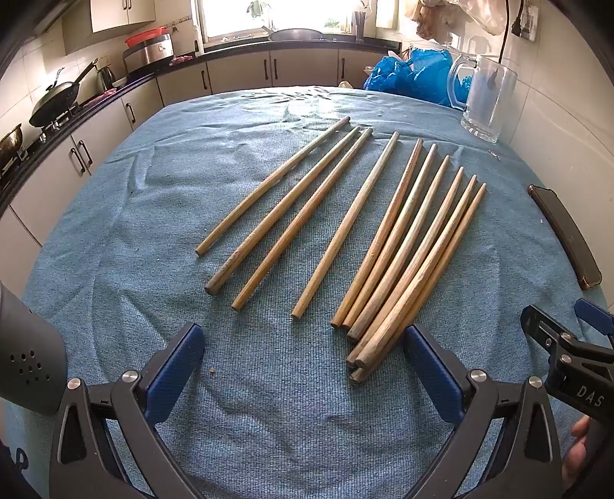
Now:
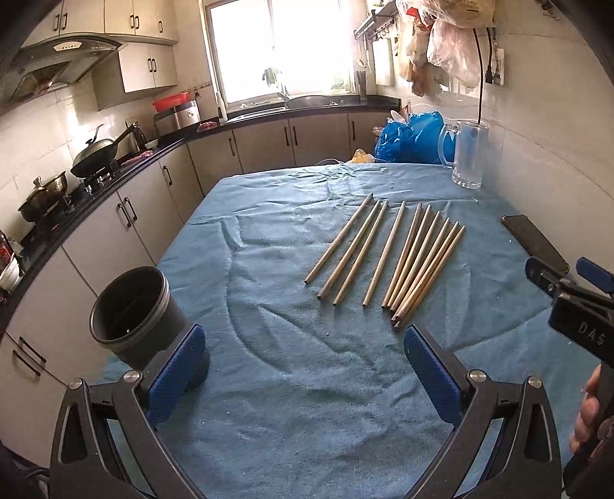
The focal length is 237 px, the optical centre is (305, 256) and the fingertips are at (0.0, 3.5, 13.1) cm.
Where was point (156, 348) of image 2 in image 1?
out of view
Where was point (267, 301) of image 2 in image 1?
[135, 286]
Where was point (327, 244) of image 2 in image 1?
[257, 183]
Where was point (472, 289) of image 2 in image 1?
[502, 295]
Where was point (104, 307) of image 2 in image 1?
out of view
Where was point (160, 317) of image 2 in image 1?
out of view
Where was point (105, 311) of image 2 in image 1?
out of view
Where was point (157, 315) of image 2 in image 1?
out of view
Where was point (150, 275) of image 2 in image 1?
out of view
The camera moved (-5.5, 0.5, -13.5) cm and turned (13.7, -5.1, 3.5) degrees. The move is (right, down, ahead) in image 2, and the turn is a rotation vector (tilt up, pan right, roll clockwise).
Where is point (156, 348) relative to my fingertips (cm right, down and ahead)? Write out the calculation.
In image 1: out of view, so can't triangulate
Depth by eye ~ 14.0 cm
Right of the camera ~ -11.0 cm
Down from the camera ~ 6.8 cm
Offset = (right, down, depth) - fingertips = (-11.0, 6.8, 14.0) - (0.0, 3.5, 13.1) = (-11.0, 3.3, 0.9) cm
Between the fingers? no
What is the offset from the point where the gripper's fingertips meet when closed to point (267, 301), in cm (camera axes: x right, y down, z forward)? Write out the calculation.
In image 1: (135, 286)
Lens distortion: too large to triangulate
Depth by eye ~ 26.0 cm
Right of the camera ~ -4.3 cm
Down from the camera ~ 5.1 cm
Offset = (right, down, depth) - fingertips = (-4.3, 5.1, 26.0) - (0.0, 3.5, 13.1) = (-4.3, 1.6, 12.9) cm
Between the fingers? no
